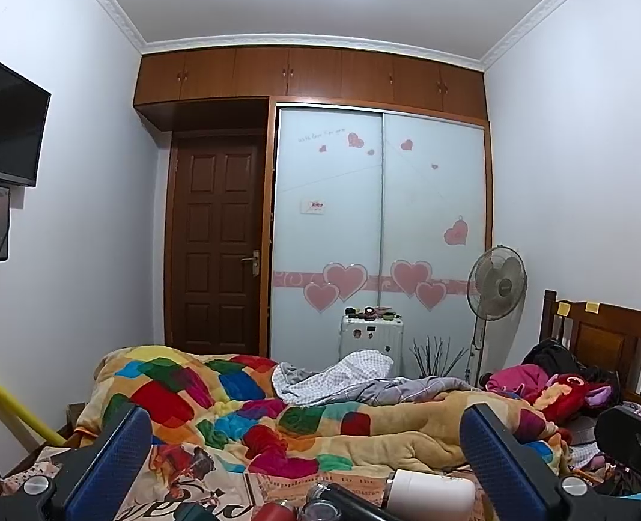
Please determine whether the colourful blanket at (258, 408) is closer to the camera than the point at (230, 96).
yes
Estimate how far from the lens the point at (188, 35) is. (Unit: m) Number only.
2.20
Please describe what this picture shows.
The picture shows a bedroom with a multicoloured blanket spread over a bed, a wardrobe with heart-decorated sliding doors, a brown door, a standing fan and, in the foreground, parts of a gripper and several containers.
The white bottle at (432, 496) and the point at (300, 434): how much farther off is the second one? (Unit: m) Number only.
0.48
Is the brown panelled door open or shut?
The brown panelled door is shut.
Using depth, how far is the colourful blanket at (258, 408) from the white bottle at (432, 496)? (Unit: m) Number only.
0.69
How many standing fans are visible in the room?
There is one standing fan visible.
